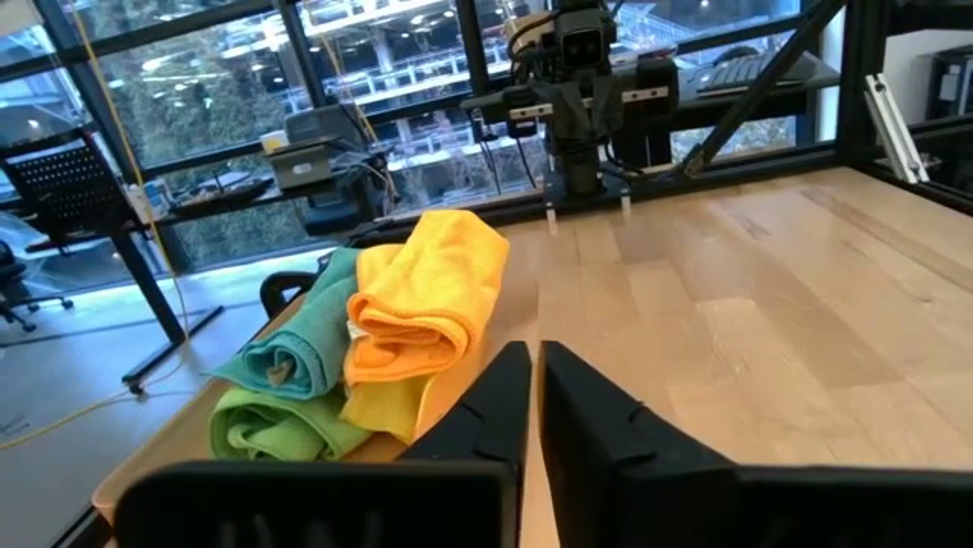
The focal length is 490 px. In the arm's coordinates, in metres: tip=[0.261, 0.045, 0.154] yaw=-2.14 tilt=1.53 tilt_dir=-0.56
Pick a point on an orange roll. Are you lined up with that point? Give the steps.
Orange roll: pixel (418, 305)
Spot straight below the gripper: below the picture
Gap right in the picture ≈ -0.070 m
Gap up in the picture ≈ 0.187 m
Picture right, in the arm's axes = (cos(yaw), sin(yaw)) = (cos(-2.14), sin(-2.14)) = (-0.539, -0.842)
Picture up, in the arm's axes = (-sin(yaw), cos(yaw)) = (0.842, -0.539)
Move = gap right * picture right + gap up * picture up = -0.070 * (-0.539, -0.842) + 0.187 * (0.842, -0.539) = (0.195, -0.042) m
New position = tip + move = (0.261, 0.045) + (0.195, -0.042) = (0.456, 0.003) m
Distance to move = sqrt(0.195^2 + (-0.042)^2) = 0.199 m
Lined up (within 0.02 m)? 0.199 >= 0.02, so no
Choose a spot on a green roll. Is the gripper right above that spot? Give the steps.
Green roll: pixel (274, 430)
Spot straight below the gripper: below the picture
Gap right in the picture ≈ -0.193 m
Gap up in the picture ≈ 0.183 m
Picture right, in the arm's axes = (cos(yaw), sin(yaw)) = (cos(-2.14), sin(-2.14)) = (-0.539, -0.842)
Picture up, in the arm's axes = (-sin(yaw), cos(yaw)) = (0.842, -0.539)
Move = gap right * picture right + gap up * picture up = -0.193 * (-0.539, -0.842) + 0.183 * (0.842, -0.539) = (0.258, 0.064) m
New position = tip + move = (0.261, 0.045) + (0.258, 0.064) = (0.519, 0.109) m
Distance to move = sqrt(0.258^2 + 0.064^2) = 0.266 m
Lined up (within 0.02 m)? 0.266 >= 0.02, so no
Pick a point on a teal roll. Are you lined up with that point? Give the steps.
Teal roll: pixel (297, 353)
Spot straight below the gripper: below the picture
Gap right in the picture ≈ -0.158 m
Gap up in the picture ≈ 0.188 m
Picture right, in the arm's axes = (cos(yaw), sin(yaw)) = (cos(-2.14), sin(-2.14)) = (-0.539, -0.842)
Picture up, in the arm's axes = (-sin(yaw), cos(yaw)) = (0.842, -0.539)
Move = gap right * picture right + gap up * picture up = -0.158 * (-0.539, -0.842) + 0.188 * (0.842, -0.539) = (0.243, 0.032) m
New position = tip + move = (0.261, 0.045) + (0.243, 0.032) = (0.504, 0.077) m
Distance to move = sqrt(0.243^2 + 0.032^2) = 0.245 m
Lined up (within 0.02 m)? 0.245 >= 0.02, so no
